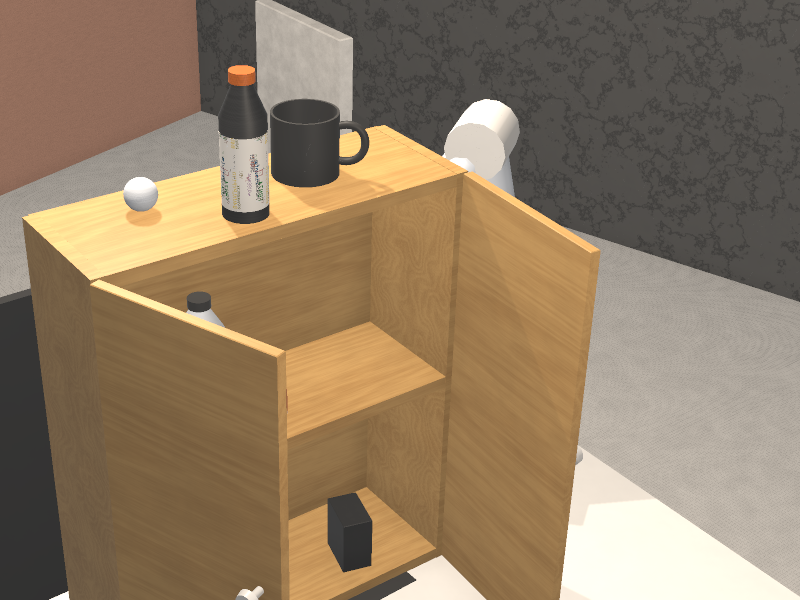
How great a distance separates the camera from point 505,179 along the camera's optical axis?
2.00m

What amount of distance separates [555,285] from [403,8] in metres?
3.46

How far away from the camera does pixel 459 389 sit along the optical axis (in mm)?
1806

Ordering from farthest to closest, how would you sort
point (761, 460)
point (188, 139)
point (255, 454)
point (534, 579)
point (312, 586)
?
point (188, 139)
point (761, 460)
point (312, 586)
point (534, 579)
point (255, 454)

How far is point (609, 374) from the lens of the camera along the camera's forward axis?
13.028ft

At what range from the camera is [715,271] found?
4530mm

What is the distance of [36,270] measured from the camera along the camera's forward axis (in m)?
1.53

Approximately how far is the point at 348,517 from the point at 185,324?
0.64 m

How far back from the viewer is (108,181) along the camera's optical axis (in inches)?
198.55

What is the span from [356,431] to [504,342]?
41.3 centimetres

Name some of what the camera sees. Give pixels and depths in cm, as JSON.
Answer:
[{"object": "box", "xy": [349, 532], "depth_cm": 187.5}, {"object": "bottle", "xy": [243, 150], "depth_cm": 147.8}]

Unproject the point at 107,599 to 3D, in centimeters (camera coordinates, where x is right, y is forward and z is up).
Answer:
(-36.6, 166.5, -37.5)

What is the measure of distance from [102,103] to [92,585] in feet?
12.30

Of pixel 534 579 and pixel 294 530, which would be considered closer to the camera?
pixel 534 579

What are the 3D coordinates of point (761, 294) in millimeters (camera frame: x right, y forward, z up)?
(1204, 4427, 18)

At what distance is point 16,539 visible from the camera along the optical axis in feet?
7.38

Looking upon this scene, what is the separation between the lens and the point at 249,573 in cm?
144.5

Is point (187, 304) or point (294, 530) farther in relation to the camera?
point (294, 530)
